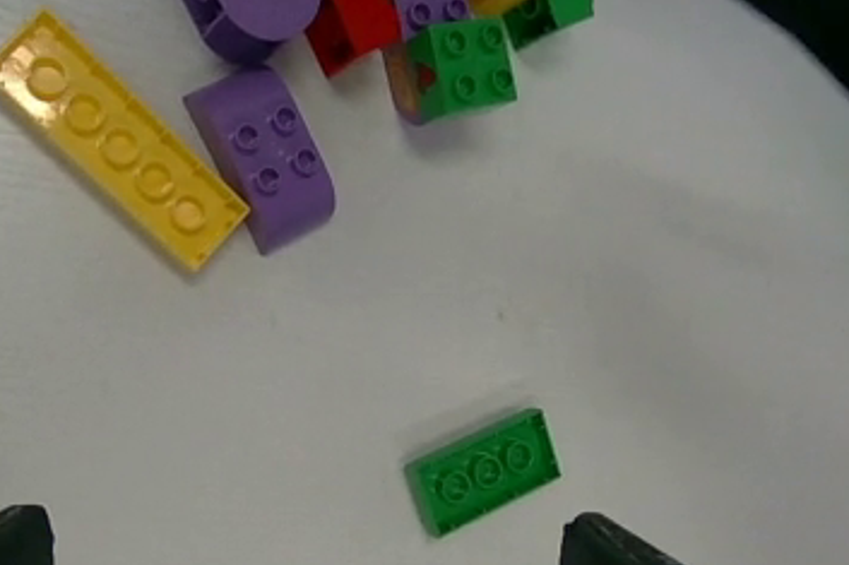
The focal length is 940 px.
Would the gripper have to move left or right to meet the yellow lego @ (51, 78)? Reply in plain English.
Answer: Left, as far as I can tell.
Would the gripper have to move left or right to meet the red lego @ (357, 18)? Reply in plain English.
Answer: Right, as far as I can tell.
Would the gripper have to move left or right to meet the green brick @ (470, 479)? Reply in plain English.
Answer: Right, as far as I can tell.
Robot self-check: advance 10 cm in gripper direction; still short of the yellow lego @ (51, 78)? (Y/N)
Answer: Y
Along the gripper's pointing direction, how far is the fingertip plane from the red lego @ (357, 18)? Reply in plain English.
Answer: Around 23.5 cm forward.
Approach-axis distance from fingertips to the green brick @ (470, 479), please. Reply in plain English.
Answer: 14.0 cm.
